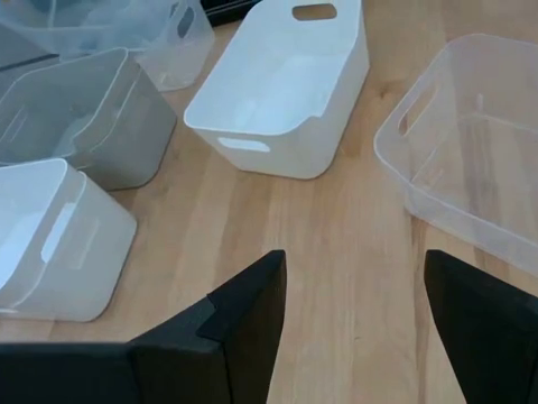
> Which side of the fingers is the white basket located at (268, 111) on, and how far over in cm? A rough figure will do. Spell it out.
Left by eight centimetres
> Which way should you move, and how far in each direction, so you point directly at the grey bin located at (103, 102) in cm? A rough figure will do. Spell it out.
Left by twenty-four centimetres, up by three centimetres
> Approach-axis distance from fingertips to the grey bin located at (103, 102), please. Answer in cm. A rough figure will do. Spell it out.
Twenty-nine centimetres
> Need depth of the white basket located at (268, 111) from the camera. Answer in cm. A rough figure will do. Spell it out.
Forty-four centimetres
